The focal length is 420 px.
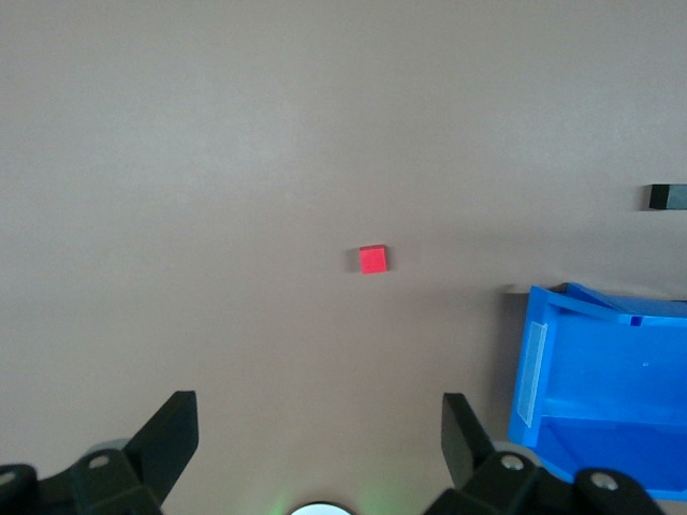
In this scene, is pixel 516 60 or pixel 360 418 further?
pixel 360 418

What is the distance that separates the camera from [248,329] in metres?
0.656

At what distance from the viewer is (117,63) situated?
0.593m

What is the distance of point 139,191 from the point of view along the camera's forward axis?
625 millimetres

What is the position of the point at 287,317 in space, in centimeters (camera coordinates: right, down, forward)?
(-9.3, 8.6, 64.9)

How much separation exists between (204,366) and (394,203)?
1.306 feet

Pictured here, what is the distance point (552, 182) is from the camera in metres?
0.597

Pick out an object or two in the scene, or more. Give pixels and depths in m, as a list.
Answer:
- black cube [667, 197]: 0.577 m
- red cube [371, 260]: 0.608 m
- bin [601, 385]: 0.645 m

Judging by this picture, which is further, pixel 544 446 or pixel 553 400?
pixel 553 400

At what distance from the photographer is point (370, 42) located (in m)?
0.573

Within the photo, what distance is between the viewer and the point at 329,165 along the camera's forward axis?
60.6 centimetres

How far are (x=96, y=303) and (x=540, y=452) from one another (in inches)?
27.94

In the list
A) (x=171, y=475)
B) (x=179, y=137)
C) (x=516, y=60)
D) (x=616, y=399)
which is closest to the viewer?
(x=171, y=475)

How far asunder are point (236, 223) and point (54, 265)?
304mm

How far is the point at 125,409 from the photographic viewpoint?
69.1 centimetres

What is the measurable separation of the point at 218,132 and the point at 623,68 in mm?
572

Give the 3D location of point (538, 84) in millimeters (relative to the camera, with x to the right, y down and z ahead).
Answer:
(266, -247, 574)

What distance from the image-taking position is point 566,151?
58.8 cm
